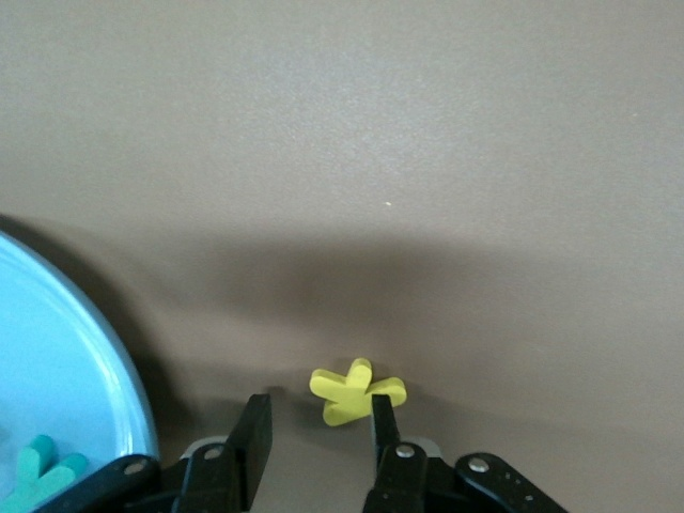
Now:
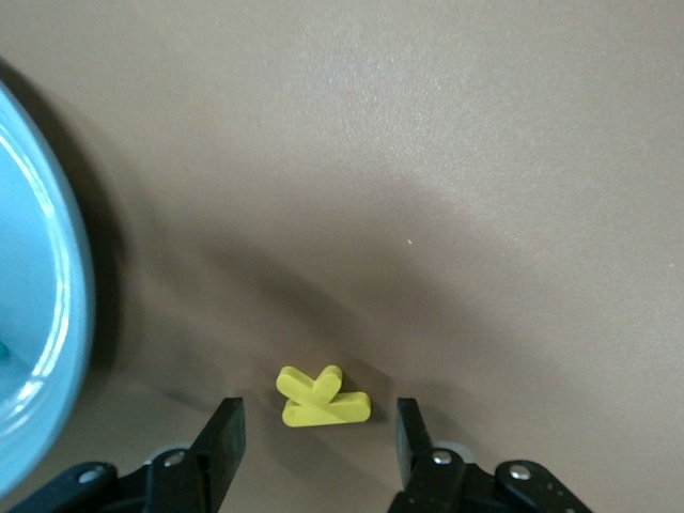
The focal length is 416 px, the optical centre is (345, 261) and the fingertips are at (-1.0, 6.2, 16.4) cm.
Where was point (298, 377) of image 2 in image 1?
[330, 377]
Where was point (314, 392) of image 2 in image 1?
[348, 387]
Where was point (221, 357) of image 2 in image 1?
[262, 372]
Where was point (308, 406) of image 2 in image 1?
[344, 402]
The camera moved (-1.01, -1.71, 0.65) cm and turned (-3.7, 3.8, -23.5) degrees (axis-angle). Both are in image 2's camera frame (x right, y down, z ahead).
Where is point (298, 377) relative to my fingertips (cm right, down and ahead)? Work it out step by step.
In image 1: (330, 377)
Lens distortion: small
Corrected for the turn = (330, 377) rotated by (3.7, -3.8, 23.5) degrees = (264, 329)
Shift in y = 329 - 377 = -48 px
Pixels from centre = 329 - 261 = 68 px
Depth = (focal length × move down - pixels from centre × move ahead) / shift = (416 × (-1.71) - 68 × 0.65) / (-48) = (-711.36 - 44.2) / (-48) = -755.56 / (-48) = 15.7 cm
Right of the camera = (x - centre x) × depth / focal length = (298 - 345) × 15.7 / 416 = -1.8 cm
Down from the camera = (y - centre y) × depth / focal length = (377 - 261) × 15.7 / 416 = 4.4 cm
From the fingertips = (right, down, depth) - fingertips = (-1.8, 4.4, 15.7) - (-1.0, 6.2, 16.4) = (-0.8, -1.8, -0.7) cm
If I closed now, would that point be between the fingertips? no
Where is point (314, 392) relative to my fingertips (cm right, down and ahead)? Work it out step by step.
In image 1: (348, 387)
Lens distortion: small
Corrected for the turn = (348, 387) rotated by (3.7, -3.8, 23.5) degrees = (277, 345)
Shift in y = 345 - 392 = -47 px
Pixels from centre = 345 - 261 = 84 px
Depth = (focal length × move down - pixels from centre × move ahead) / shift = (416 × (-1.71) - 84 × 0.65) / (-47) = (-711.36 - 54.6) / (-47) = -765.96 / (-47) = 16.3 cm
Right of the camera = (x - centre x) × depth / focal length = (314 - 345) × 16.3 / 416 = -1.2 cm
Down from the camera = (y - centre y) × depth / focal length = (392 - 261) × 16.3 / 416 = 5.1 cm
From the fingertips = (right, down, depth) - fingertips = (-1.2, 5.1, 16.3) - (-1.0, 6.2, 16.4) = (-0.2, -1.1, -0.1) cm
If I closed now, would that point be between the fingertips? maybe
